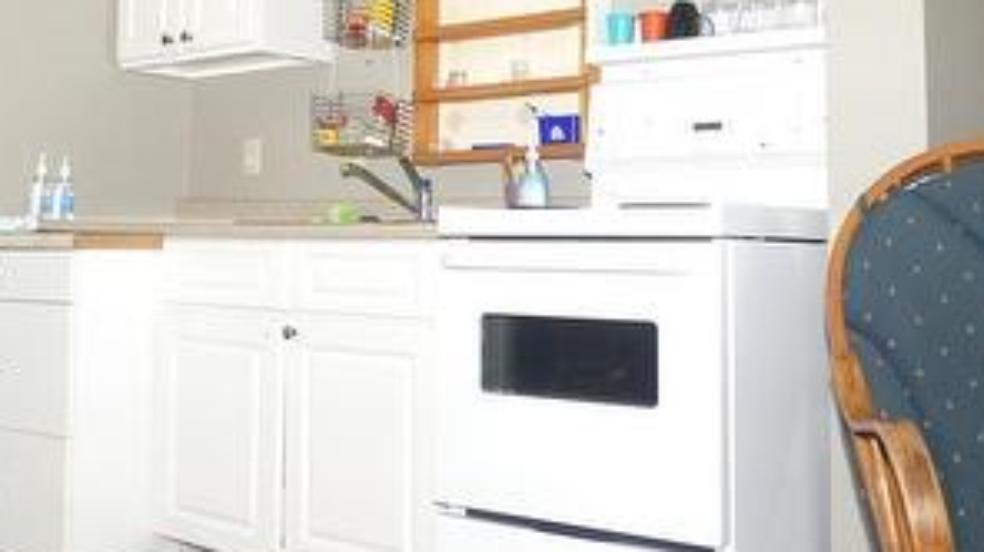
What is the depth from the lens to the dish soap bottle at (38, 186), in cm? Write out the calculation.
Edges: (43, 151), (34, 229)
Physical span parallel to the image plane ≈ 23.1 cm
Span in the image = √((43 − 34)² + (229 − 151)²) = 79 px
Focal length ≈ 1300 px
Distance = focal length × physical span / span in the image = 1300 × 23.1 / 79 = 380.1 cm
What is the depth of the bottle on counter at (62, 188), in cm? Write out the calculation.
Edges: (61, 155), (61, 221)
Physical span parallel to the image plane ≈ 19.3 cm
Span in the image = 221 − 155 = 66 px
Distance = focal length × physical span / span in the image = 1300 × 19.3 / 66 = 380.2 cm
